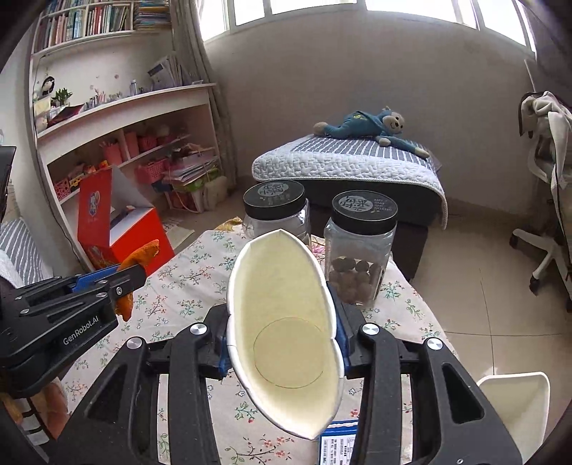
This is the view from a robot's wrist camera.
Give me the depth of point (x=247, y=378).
6.8 centimetres

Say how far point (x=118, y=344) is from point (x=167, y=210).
124.8 centimetres

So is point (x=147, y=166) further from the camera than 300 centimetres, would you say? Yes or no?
No

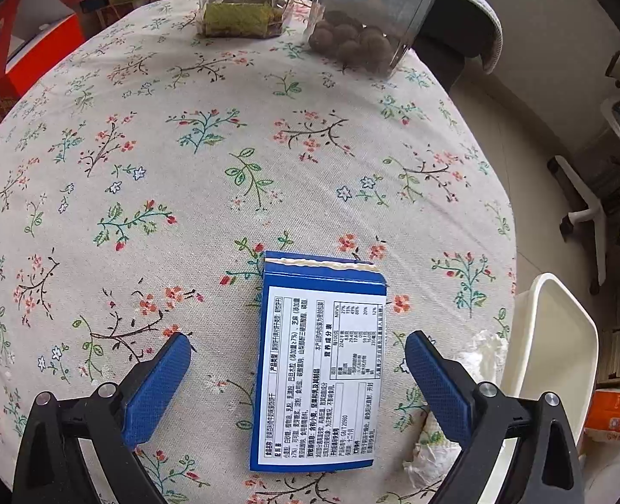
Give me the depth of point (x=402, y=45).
17.7 centimetres

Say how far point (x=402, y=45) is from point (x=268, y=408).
28.5 centimetres

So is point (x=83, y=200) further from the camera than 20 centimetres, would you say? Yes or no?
No

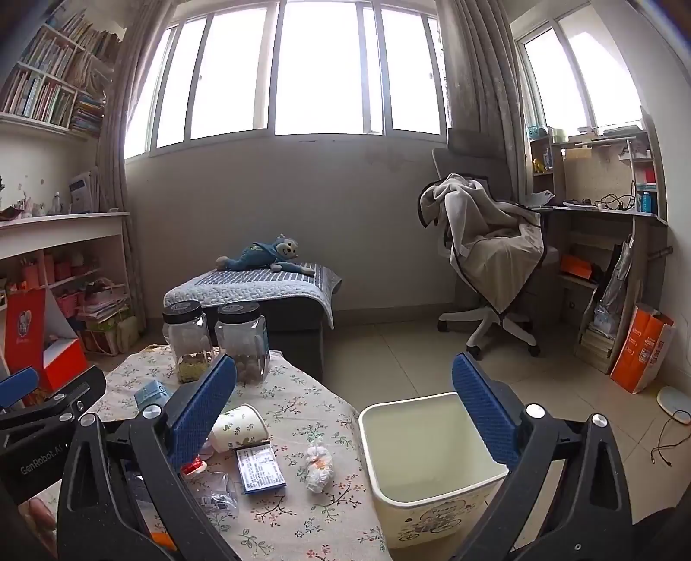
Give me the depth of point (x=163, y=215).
121.2 centimetres

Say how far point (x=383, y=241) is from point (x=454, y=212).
52.3 centimetres

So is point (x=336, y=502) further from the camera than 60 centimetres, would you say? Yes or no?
No

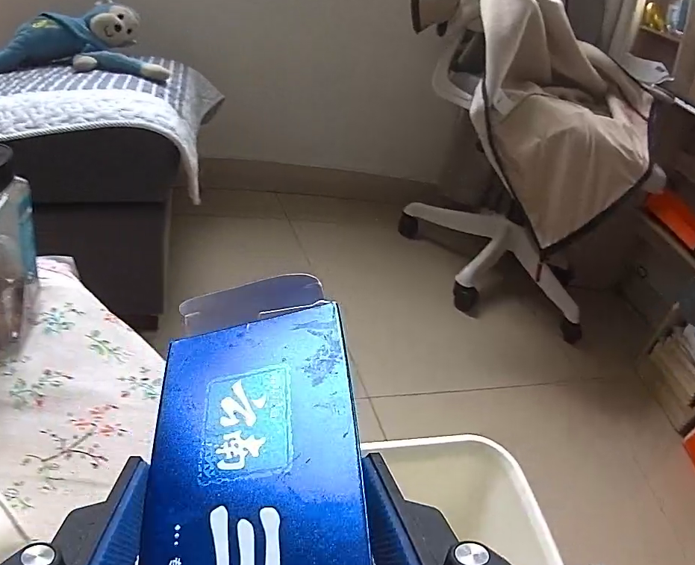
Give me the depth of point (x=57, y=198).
51.5 centimetres

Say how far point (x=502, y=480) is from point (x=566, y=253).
114.7 centimetres

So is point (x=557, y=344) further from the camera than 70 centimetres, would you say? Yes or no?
Yes

